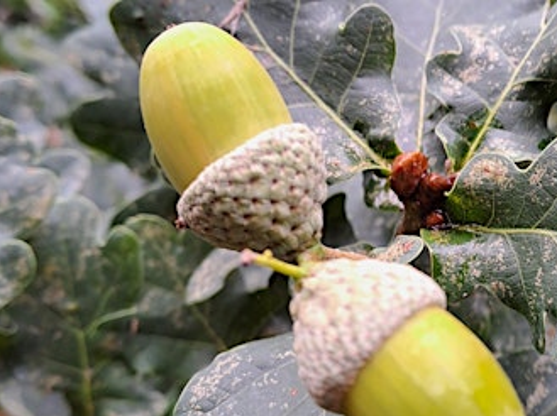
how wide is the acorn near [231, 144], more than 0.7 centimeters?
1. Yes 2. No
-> 1
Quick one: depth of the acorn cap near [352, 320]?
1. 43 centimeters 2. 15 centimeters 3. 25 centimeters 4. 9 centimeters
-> 2
